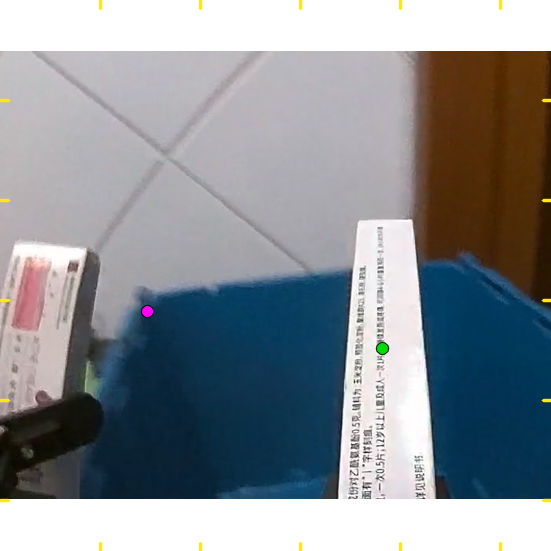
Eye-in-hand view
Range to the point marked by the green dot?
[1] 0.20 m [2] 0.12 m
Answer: [2] 0.12 m
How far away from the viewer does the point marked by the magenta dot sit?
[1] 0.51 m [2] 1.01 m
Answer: [1] 0.51 m
